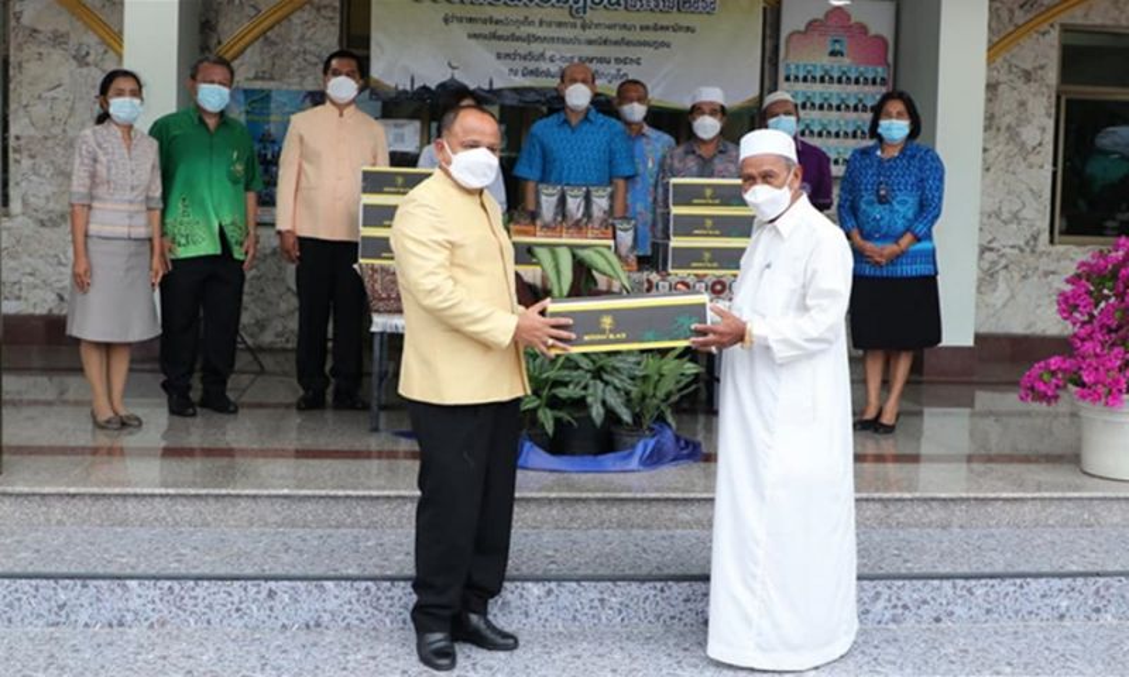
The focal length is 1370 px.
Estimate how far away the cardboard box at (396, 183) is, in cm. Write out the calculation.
Opposite edges: (362, 171), (432, 173)
Physical size ≈ 34.5 cm
Apparent size = √((432 − 362)² + (173 − 171)²) = 70 px
Depth = focal length × physical size / apparent size = 1370 × 34.5 / 70 = 675.2 cm
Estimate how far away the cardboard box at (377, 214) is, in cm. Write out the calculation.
Opposite edges: (359, 212), (395, 212)
Physical size ≈ 17.5 cm
Apparent size = 395 − 359 = 36 px
Depth = focal length × physical size / apparent size = 1370 × 17.5 / 36 = 666.0 cm
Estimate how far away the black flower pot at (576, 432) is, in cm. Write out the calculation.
Opposite edges: (548, 440), (613, 440)
Physical size ≈ 29.3 cm
Apparent size = 613 − 548 = 65 px
Depth = focal length × physical size / apparent size = 1370 × 29.3 / 65 = 617.6 cm
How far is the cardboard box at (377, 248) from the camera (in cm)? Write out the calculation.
Opposite edges: (358, 249), (392, 249)
Physical size ≈ 16.5 cm
Apparent size = 392 − 358 = 34 px
Depth = focal length × physical size / apparent size = 1370 × 16.5 / 34 = 664.9 cm
